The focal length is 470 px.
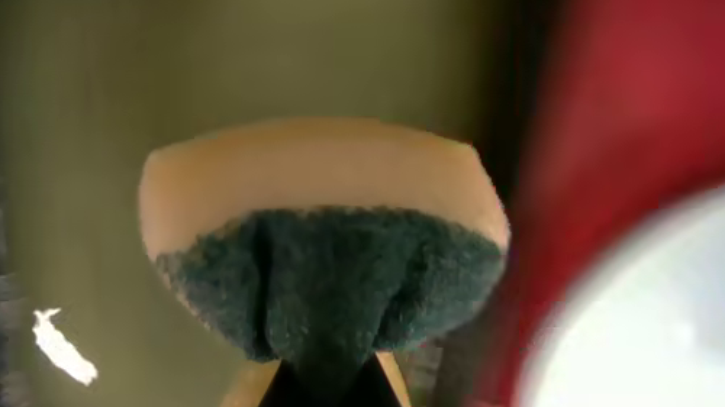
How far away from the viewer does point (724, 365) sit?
0.653 ft

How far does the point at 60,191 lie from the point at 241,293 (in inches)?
5.20

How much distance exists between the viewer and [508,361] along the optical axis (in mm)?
197

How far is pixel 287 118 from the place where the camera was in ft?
0.531

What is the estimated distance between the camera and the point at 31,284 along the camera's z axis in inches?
7.05

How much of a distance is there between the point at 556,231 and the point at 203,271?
0.144 m

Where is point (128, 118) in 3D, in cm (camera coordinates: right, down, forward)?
(-8.2, -3.0, 16.0)

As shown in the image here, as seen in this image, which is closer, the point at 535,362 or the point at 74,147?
the point at 74,147

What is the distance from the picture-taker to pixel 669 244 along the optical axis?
0.182 metres

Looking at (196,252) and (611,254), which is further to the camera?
(611,254)

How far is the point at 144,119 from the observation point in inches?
6.31

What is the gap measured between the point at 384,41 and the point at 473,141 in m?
0.046

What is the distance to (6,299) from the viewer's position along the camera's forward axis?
0.181 metres

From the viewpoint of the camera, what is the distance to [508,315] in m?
0.190

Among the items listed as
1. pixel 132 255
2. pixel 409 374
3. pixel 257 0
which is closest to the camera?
pixel 257 0

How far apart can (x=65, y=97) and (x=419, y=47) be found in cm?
12.3

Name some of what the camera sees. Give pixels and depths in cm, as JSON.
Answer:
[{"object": "dark green tray", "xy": [160, 61], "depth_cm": 15.4}]

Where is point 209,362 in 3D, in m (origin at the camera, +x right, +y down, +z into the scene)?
(-0.064, 0.066, 0.194)
